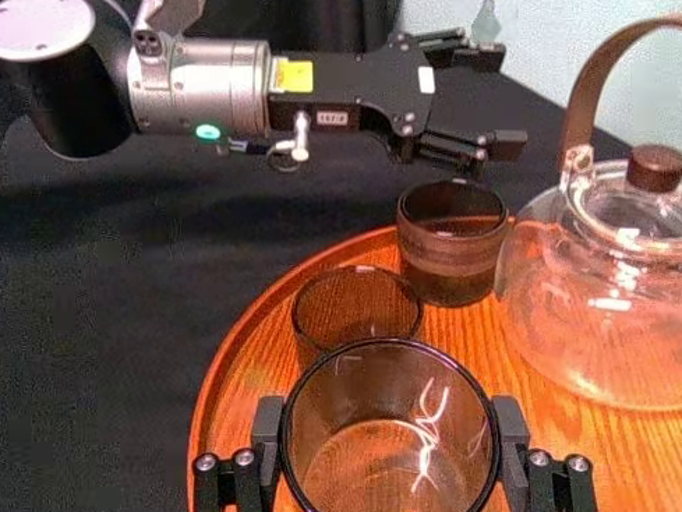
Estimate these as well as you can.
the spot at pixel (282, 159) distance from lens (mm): 338
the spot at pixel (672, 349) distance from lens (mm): 251
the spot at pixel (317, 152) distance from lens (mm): 563
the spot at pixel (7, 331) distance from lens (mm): 377
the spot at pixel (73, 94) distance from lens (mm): 312
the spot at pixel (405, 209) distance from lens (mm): 360
